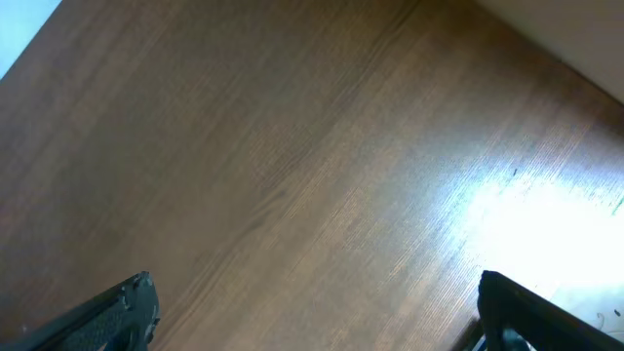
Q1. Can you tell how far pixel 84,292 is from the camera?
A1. ~43.6 cm

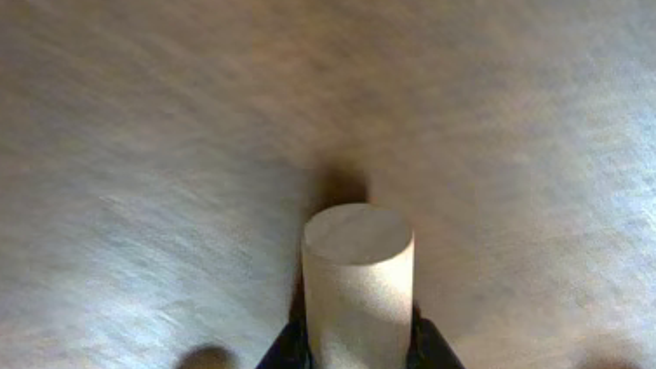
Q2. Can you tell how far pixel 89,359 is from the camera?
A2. ~10.2 cm

